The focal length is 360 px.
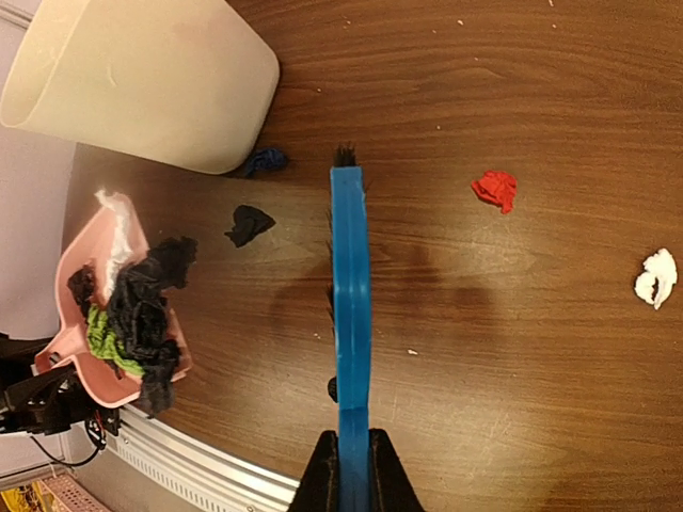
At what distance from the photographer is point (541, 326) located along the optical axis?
0.964 ft

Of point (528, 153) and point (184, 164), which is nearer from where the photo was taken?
point (528, 153)

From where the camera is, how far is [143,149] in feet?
0.988

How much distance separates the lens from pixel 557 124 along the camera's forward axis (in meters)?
0.296

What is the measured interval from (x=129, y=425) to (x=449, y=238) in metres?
0.582

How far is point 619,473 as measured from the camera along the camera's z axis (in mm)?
245

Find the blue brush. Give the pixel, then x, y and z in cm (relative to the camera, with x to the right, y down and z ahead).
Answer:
[350, 300], at (0.1, 1.0, 7.6)

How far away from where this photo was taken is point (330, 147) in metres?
0.382

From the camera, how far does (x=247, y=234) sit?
406 millimetres

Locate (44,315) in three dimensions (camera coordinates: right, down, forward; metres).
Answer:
(-0.658, 0.134, 0.588)

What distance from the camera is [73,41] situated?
0.556 feet

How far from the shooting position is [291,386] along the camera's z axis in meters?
0.383

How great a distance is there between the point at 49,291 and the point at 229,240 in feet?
1.770

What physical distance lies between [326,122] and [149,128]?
0.191 m

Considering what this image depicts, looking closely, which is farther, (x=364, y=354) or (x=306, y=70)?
(x=306, y=70)

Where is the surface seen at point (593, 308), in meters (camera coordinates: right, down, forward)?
(0.226, 0.050, 0.276)

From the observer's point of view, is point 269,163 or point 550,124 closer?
point 550,124

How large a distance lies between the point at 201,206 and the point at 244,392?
9.57 inches
